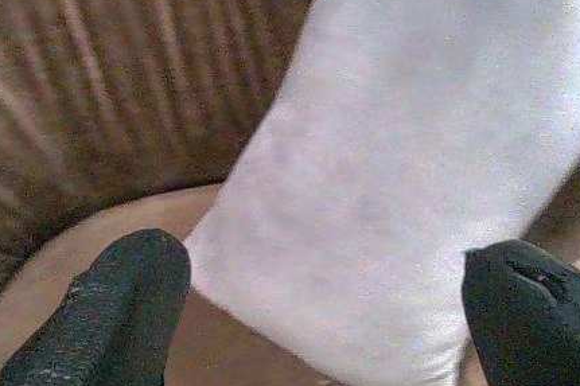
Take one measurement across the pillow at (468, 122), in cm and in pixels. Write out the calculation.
True size ~ 23.1 cm
Edges: (307, 24), (563, 181)
Apparent size = sqrt((563 - 307)**2 + (181 - 24)**2) = 300 px
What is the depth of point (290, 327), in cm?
47.2
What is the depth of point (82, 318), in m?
0.069
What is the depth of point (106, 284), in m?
0.076
